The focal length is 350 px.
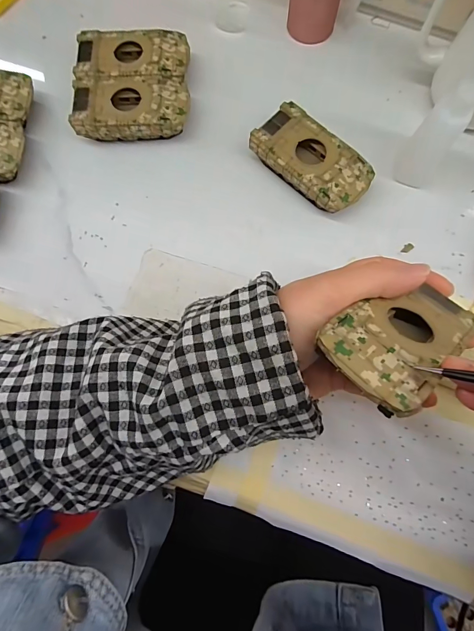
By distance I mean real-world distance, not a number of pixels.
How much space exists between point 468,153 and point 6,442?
0.40m

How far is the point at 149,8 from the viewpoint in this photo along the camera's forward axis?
360 mm

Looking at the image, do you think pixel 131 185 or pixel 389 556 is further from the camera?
pixel 131 185

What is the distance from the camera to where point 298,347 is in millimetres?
166

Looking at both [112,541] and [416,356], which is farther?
[112,541]

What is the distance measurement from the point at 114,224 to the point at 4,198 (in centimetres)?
9.7

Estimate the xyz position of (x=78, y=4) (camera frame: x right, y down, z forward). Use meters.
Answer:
(-0.159, -0.312, 0.350)

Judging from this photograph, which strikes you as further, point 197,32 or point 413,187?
point 197,32

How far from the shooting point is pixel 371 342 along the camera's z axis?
0.508 feet

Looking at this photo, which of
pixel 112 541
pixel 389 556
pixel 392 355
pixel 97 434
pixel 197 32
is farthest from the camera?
pixel 197 32

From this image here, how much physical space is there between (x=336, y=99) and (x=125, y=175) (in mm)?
204

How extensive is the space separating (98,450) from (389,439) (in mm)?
192

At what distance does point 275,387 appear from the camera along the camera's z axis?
15.8cm

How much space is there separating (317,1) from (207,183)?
0.18 meters

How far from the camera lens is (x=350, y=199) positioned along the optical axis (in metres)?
0.27

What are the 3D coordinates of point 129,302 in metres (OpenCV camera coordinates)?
(-0.086, -0.010, 0.277)

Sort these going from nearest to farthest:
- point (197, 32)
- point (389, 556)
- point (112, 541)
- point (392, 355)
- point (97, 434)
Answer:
point (392, 355), point (97, 434), point (389, 556), point (112, 541), point (197, 32)

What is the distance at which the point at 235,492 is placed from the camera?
0.24m

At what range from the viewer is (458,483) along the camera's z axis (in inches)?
9.42

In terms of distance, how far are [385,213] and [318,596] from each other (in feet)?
1.33

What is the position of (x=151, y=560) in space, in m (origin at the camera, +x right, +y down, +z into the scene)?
(-0.081, 0.233, 0.332)

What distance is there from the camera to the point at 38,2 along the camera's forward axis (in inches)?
13.67

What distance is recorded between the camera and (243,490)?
0.796 ft
